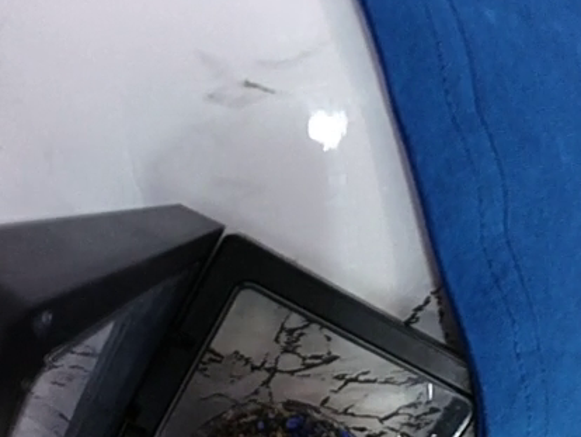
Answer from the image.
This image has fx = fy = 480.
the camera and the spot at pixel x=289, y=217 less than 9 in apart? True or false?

True

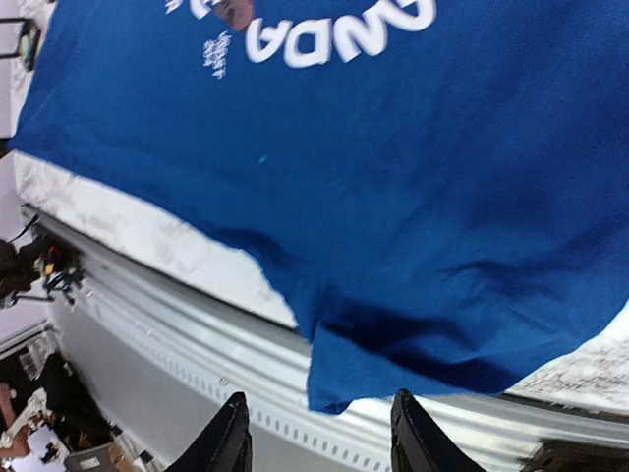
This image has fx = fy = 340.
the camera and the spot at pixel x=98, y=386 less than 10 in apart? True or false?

False

